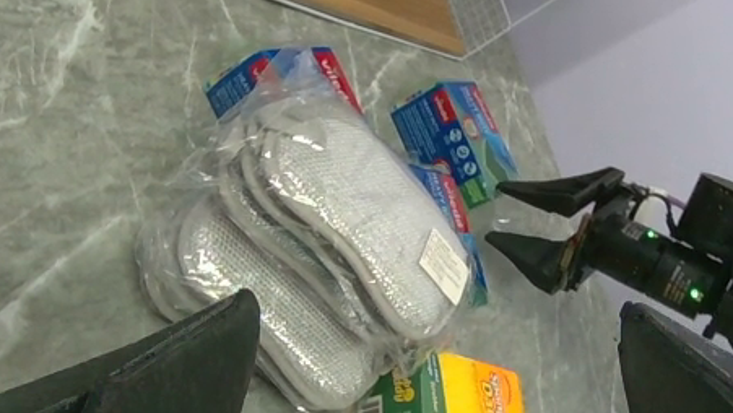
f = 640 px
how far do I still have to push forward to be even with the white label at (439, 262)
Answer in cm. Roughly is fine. about 15 centimeters
